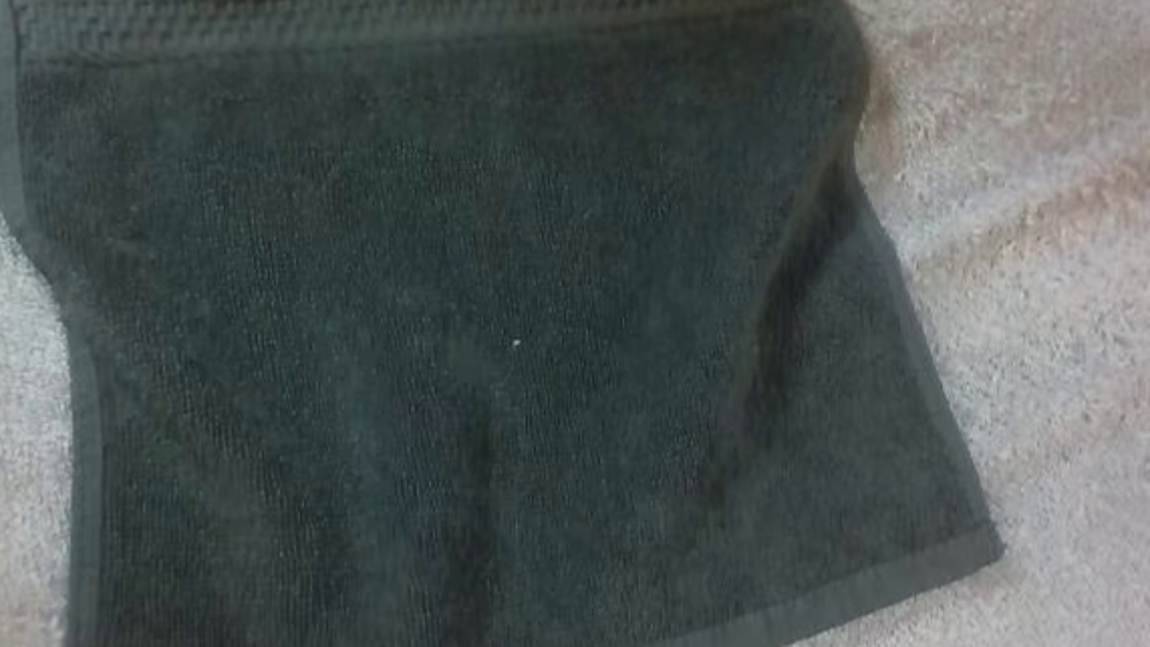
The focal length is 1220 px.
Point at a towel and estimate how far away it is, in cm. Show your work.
Location: (468, 347)
Edges: (66, 332), (879, 225)
Size in pixels = sqrt((879 - 66)^2 + (332 - 225)^2) = 820 px
Actual size: about 24.9 cm
Depth = focal length * actual size / size in pixels = 1220 * 24.9 / 820 = 37.0 cm
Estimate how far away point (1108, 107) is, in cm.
42.6
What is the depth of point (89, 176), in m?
0.348
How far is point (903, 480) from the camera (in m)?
0.380
